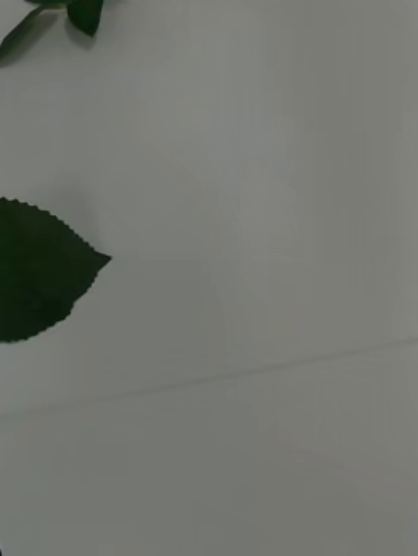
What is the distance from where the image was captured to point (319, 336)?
0.359 metres

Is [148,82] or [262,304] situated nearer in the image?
[262,304]

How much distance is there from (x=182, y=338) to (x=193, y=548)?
113 millimetres

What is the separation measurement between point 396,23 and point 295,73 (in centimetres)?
8.8

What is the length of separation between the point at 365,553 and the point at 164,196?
246mm

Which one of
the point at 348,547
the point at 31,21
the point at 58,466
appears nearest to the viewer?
the point at 348,547

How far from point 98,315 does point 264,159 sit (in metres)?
0.148

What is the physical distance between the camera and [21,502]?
35.6 centimetres

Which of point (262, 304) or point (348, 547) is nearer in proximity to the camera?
point (348, 547)

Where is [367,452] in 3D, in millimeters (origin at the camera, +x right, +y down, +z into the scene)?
(82, 90, 327)

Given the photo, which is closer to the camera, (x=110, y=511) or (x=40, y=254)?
(x=110, y=511)

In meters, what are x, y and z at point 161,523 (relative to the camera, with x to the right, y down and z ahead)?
(-0.024, 0.125, 0.335)

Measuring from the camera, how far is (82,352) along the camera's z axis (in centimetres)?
38.7

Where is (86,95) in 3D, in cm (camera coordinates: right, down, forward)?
(-9.3, -13.9, 48.3)

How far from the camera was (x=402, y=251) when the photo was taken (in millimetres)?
371

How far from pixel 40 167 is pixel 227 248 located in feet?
0.516

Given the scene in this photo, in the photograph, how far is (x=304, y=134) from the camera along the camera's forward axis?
0.424 m

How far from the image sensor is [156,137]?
0.450 metres

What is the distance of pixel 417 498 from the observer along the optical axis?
1.022 ft

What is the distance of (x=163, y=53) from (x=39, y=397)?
10.74 inches

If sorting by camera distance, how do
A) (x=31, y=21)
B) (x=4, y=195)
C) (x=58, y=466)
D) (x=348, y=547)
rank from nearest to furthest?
(x=348, y=547) < (x=58, y=466) < (x=4, y=195) < (x=31, y=21)

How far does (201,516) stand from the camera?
0.332 meters

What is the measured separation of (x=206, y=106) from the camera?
1.487 ft
